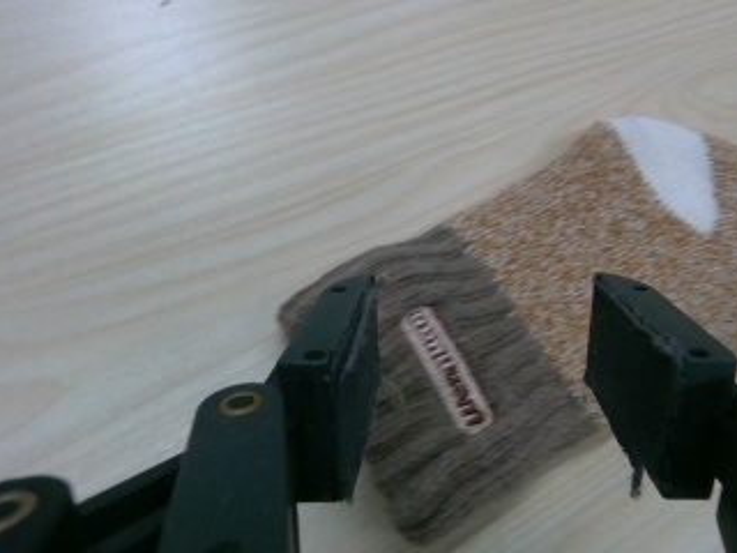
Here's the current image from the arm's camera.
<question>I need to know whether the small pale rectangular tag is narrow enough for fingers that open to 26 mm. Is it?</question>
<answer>Yes</answer>
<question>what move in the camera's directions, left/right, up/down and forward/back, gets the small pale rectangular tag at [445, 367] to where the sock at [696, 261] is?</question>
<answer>Right: 94 mm; up: 33 mm; forward: 36 mm</answer>
